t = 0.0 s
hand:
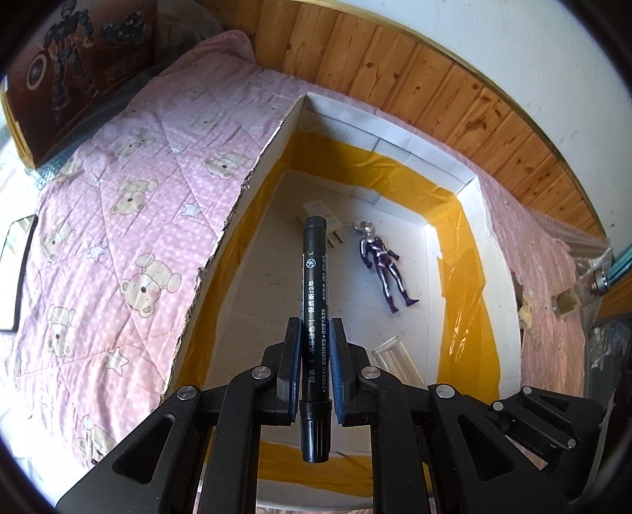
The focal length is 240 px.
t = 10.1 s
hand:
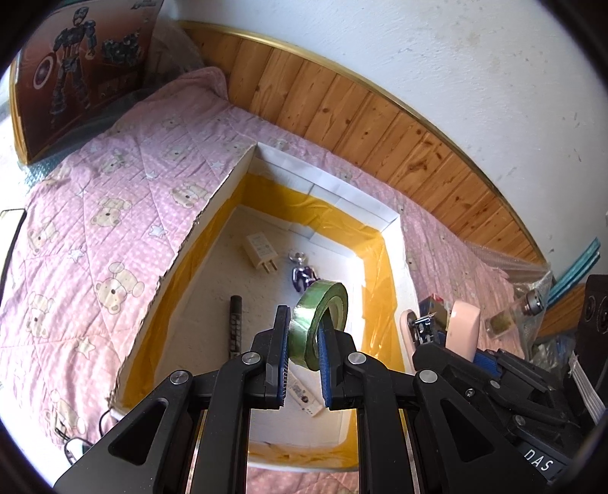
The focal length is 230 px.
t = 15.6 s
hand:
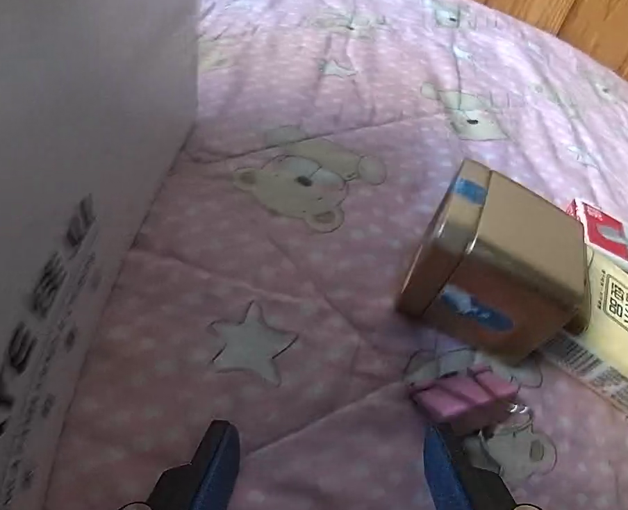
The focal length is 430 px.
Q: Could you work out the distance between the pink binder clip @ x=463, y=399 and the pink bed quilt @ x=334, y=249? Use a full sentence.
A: The 3D distance between the pink binder clip @ x=463, y=399 and the pink bed quilt @ x=334, y=249 comes to 7 cm.
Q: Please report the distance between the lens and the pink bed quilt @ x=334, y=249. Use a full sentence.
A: The pink bed quilt @ x=334, y=249 lies at roughly 17 cm from the camera.
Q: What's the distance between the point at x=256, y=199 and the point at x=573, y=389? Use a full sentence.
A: The distance of the point at x=256, y=199 from the point at x=573, y=389 is about 15 cm.
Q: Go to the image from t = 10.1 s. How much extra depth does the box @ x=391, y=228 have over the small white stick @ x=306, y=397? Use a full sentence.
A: The depth offset of the box @ x=391, y=228 relative to the small white stick @ x=306, y=397 is 9 cm.
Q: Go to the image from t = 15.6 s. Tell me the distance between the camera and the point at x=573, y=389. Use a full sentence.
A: The point at x=573, y=389 has a depth from the camera of 14 cm.
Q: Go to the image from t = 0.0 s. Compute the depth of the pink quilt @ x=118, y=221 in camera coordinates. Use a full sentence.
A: The range from the camera to the pink quilt @ x=118, y=221 is 22 cm.
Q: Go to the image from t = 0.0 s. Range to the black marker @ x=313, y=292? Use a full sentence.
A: The distance from the camera to the black marker @ x=313, y=292 is 12 cm.
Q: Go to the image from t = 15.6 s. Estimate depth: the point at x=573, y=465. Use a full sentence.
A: The depth of the point at x=573, y=465 is 12 cm.
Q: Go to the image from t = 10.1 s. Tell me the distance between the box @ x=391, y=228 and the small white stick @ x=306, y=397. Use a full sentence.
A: The actual distance between the box @ x=391, y=228 and the small white stick @ x=306, y=397 is close to 25 cm.
